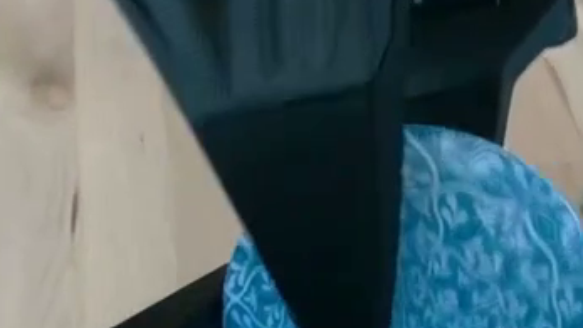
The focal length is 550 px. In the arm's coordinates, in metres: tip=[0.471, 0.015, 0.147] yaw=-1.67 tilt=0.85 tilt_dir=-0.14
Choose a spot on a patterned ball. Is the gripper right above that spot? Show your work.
Patterned ball: at (434, 315)
Where the gripper would land: (414, 288)
Error right in the picture ≈ 0.000 m
Error up in the picture ≈ -0.012 m
Picture right, in the arm's axes = (cos(yaw), sin(yaw)) = (cos(-1.67), sin(-1.67)) = (-0.099, -0.995)
Picture up, in the arm's axes = (-sin(yaw), cos(yaw)) = (0.995, -0.099)
Move = error right * picture right + error up * picture up = 0.000 * (-0.099, -0.995) + (-0.012) * (0.995, -0.099) = (-0.012, 0.001) m
New position = tip + move = (0.471, 0.015) + (-0.012, 0.001) = (0.459, 0.016) m
Length of the move = sqrt((-0.012)^2 + 0.001^2) = 0.012 m
Lined up (within 0.02 m)? 0.012 < 0.02, so yes
